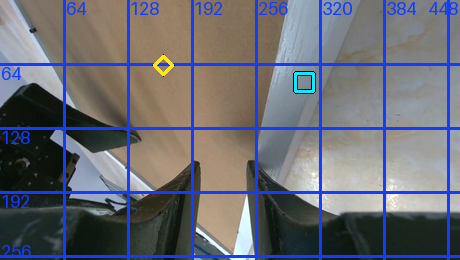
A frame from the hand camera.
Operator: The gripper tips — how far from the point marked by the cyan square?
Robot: 3.0 in
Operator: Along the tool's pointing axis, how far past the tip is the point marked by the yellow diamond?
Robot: 2.2 in
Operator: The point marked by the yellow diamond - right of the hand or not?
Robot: No
